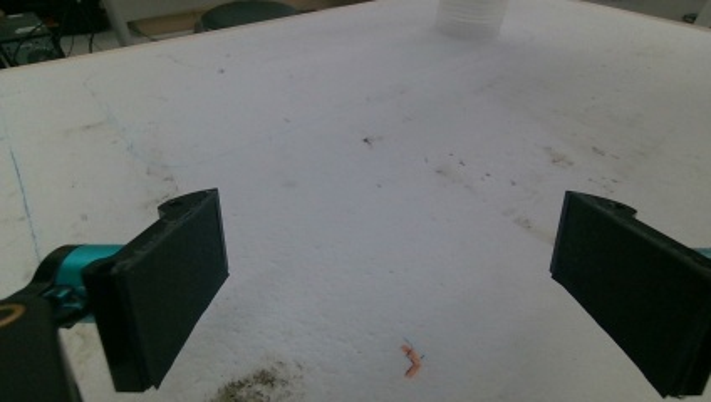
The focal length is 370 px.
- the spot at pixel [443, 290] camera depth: 148 millimeters
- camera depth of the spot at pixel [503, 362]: 126 millimeters
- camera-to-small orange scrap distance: 126 millimeters
